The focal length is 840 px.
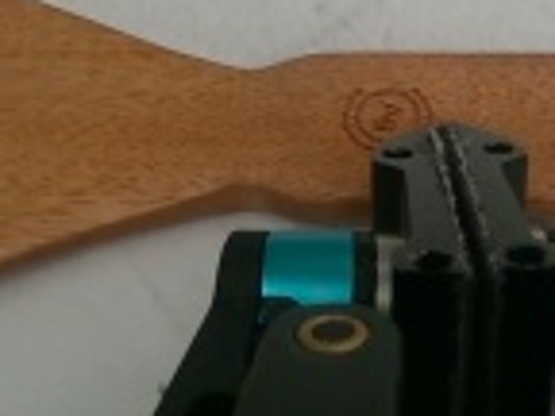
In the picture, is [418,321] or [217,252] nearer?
[418,321]

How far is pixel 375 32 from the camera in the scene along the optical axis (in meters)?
0.125

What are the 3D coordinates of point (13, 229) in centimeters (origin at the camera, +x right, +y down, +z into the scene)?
(-3.5, 0.3, 11.5)

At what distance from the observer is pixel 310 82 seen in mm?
106

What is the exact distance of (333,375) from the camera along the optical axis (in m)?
0.063

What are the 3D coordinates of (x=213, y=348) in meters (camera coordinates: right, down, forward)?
(-0.005, 0.013, 0.077)

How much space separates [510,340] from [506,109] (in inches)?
1.52

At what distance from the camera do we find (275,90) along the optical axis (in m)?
0.107

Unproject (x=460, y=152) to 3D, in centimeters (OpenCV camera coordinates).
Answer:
(2.0, -0.6, 8.9)

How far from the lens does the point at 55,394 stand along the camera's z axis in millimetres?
105

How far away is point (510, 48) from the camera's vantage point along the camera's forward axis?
12.1 cm

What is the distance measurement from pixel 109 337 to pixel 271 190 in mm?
28

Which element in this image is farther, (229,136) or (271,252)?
(229,136)

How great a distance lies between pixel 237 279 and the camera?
0.083 metres

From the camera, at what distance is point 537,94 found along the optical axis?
10.1 centimetres

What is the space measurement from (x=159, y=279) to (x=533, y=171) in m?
0.046

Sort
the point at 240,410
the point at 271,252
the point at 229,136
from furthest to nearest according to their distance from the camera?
the point at 229,136 → the point at 271,252 → the point at 240,410

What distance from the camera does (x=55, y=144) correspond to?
11.7 centimetres

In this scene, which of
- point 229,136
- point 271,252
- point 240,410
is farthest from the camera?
point 229,136

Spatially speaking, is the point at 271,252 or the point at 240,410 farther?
the point at 271,252

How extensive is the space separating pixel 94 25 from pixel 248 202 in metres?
0.048

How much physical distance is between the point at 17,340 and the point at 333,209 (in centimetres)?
4.3
